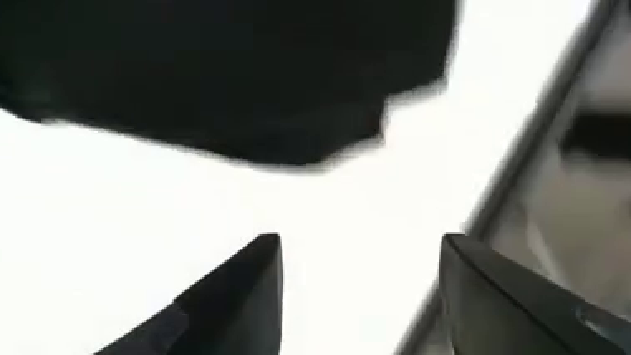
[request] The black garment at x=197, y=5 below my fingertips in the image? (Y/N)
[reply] N
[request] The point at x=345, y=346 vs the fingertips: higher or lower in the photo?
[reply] Lower
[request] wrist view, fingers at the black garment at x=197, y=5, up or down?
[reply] Up
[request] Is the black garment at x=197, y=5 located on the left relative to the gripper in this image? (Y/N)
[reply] Y
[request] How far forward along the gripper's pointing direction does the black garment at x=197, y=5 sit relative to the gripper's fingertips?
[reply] 7 cm
